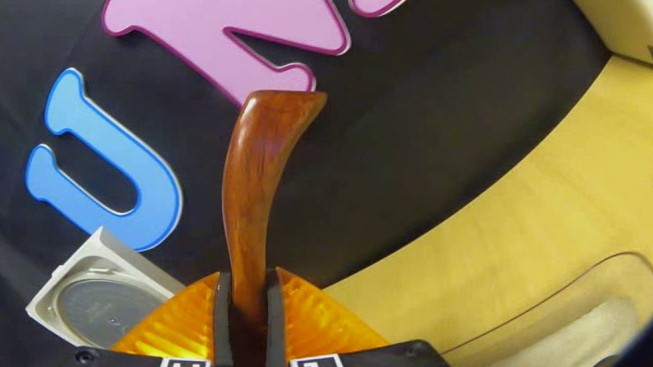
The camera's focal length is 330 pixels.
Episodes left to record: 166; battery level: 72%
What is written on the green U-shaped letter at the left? The U-shaped letter is blue, with no writing on it.
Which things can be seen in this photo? A curved brown wooden piece, orange gripper fingers, pink and blue letter shapes, a pale plastic object and a light wood-look surface are in view.
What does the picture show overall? A gripper with orange fingers holds a curved, glossy brown wooden piece above a black surface with colourful letters, beside a light wood-look area.
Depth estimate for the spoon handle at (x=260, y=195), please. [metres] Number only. 0.11
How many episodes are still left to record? There are 166 episodes left to record.
